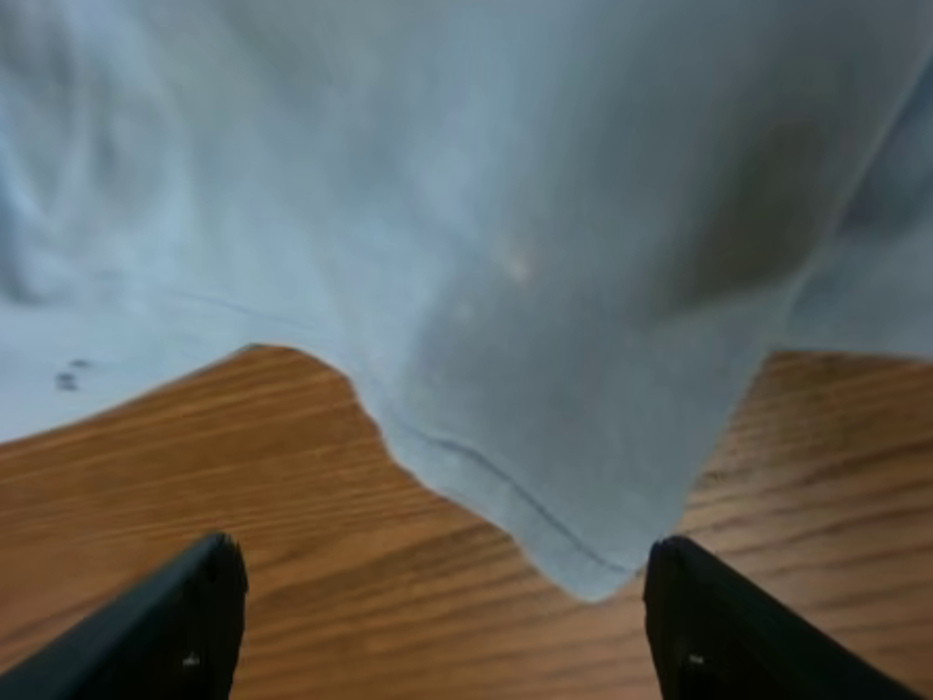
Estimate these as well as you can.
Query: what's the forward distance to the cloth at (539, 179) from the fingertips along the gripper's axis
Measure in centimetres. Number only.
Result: 7.6
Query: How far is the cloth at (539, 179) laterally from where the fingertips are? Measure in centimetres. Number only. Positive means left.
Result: -2.1
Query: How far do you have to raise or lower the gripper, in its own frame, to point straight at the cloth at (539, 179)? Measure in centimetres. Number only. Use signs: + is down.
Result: -3.8
